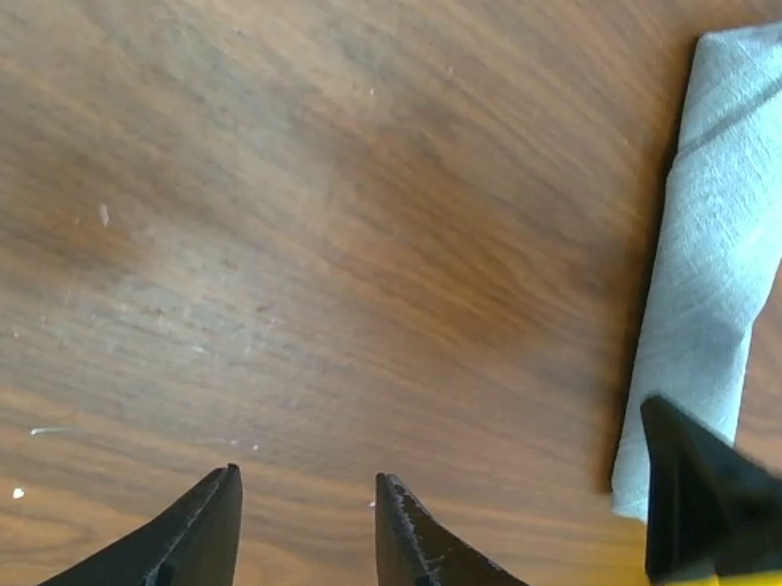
the curled napkin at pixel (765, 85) sideways correction: 0.167m right.
fingertip plane to the curled napkin: 0.152m.
